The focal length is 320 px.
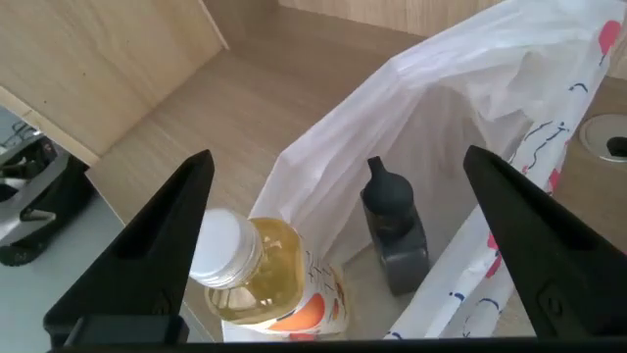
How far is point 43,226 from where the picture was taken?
1414 millimetres

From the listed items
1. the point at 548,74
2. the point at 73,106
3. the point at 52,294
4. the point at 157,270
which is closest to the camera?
the point at 157,270

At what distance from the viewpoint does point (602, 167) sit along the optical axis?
1.009 feet

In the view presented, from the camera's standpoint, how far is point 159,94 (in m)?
0.56

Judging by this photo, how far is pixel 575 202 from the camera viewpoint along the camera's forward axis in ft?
0.97

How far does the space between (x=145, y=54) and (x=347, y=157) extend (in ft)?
1.37

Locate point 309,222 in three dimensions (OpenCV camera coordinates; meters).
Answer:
(-0.002, 0.041, 0.283)

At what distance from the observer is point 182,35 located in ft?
1.80

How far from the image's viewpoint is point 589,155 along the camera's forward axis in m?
0.32

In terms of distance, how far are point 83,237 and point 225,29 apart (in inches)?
52.54

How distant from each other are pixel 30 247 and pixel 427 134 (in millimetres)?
1766

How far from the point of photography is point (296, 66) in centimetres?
53.2

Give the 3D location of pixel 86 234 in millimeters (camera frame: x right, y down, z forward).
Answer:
(-1015, 270, 1444)

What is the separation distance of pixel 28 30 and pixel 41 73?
54 millimetres

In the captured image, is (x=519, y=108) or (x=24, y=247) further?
(x=24, y=247)

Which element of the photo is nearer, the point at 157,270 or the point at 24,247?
the point at 157,270

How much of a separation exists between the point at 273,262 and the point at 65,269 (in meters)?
1.59

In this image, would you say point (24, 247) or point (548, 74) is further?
point (24, 247)

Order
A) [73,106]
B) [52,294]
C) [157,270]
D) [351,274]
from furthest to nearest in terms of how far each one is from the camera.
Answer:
[52,294]
[73,106]
[351,274]
[157,270]

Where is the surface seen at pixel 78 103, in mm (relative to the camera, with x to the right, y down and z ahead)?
(-355, -109, 487)

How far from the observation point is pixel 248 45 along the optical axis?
612 millimetres

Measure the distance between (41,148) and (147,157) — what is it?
151.5 cm

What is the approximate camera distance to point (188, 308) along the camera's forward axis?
0.34 metres
